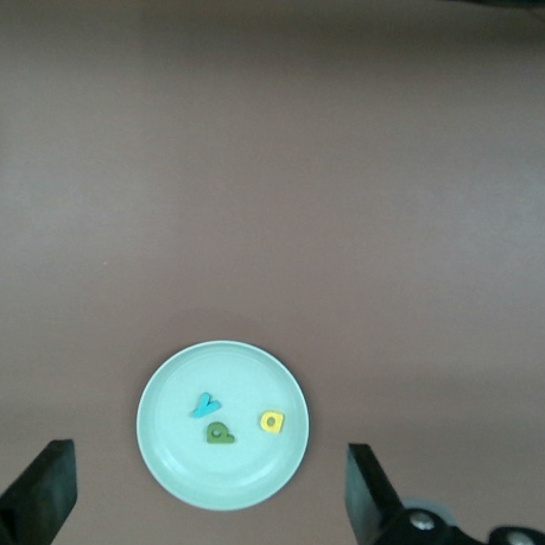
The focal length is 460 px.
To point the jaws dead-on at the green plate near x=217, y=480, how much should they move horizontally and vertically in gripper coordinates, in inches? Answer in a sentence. Move the gripper 0.7 inches to the left and 8.4 inches down.
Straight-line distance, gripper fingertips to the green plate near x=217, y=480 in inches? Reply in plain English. Distance from the fingertips to the green plate near x=217, y=480: 16.5 inches.
